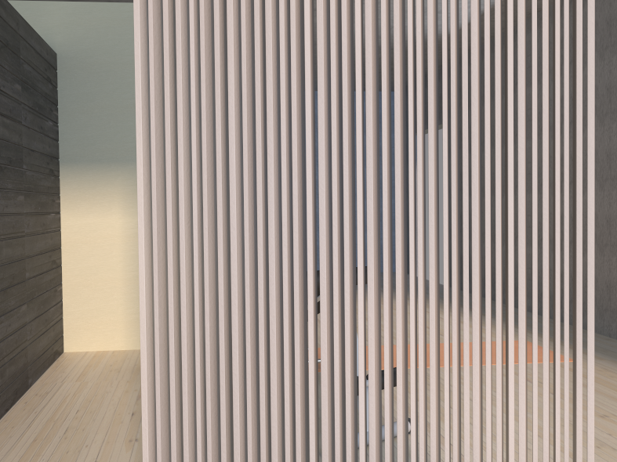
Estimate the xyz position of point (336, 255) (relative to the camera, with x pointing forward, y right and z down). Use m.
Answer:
(1.63, 0.07, 0.06)

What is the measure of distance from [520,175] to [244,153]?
0.67m

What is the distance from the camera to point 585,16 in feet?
18.5

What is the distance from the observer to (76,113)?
491 centimetres

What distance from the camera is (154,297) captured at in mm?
1575

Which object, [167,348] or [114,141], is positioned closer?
[167,348]

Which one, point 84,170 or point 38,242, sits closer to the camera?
point 38,242

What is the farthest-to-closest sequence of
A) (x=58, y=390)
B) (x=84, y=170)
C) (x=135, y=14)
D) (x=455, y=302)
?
(x=84, y=170)
(x=58, y=390)
(x=455, y=302)
(x=135, y=14)

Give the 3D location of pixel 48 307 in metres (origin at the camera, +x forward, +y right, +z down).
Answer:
(4.47, -1.70, 0.50)

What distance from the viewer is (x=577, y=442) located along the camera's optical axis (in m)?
1.75

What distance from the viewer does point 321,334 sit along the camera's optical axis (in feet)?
5.38

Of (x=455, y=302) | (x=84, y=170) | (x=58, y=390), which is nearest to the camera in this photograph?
(x=455, y=302)

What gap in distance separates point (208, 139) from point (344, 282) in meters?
0.46

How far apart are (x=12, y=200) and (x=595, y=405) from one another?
3.21 m

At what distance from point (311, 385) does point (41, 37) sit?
11.9ft

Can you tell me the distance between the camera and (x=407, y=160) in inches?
410

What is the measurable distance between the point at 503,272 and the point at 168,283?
6.11m

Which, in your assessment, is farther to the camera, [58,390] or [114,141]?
[114,141]

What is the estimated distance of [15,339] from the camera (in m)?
3.66

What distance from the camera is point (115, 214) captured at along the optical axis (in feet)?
16.3

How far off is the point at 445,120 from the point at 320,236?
1.34 feet

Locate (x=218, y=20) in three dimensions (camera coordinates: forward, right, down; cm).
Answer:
(157, -21, -48)

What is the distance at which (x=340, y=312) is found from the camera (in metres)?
1.66
